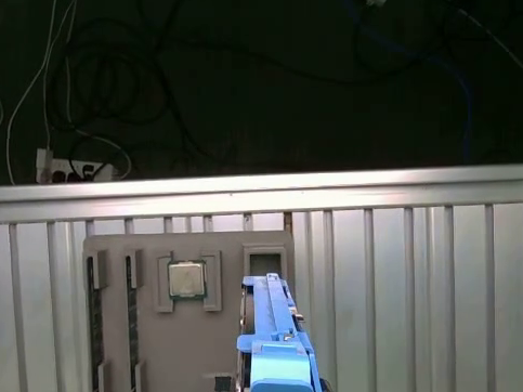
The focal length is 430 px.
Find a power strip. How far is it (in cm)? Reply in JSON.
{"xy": [70, 167], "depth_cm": 124.8}
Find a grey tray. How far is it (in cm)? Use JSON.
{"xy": [152, 344], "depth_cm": 42.9}
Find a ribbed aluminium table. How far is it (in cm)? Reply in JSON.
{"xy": [444, 323], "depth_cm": 42.9}
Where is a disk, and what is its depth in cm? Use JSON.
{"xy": [271, 323], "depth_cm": 17.0}
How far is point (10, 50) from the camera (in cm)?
128.9
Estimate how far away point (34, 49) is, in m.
1.285
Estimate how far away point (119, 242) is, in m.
0.426
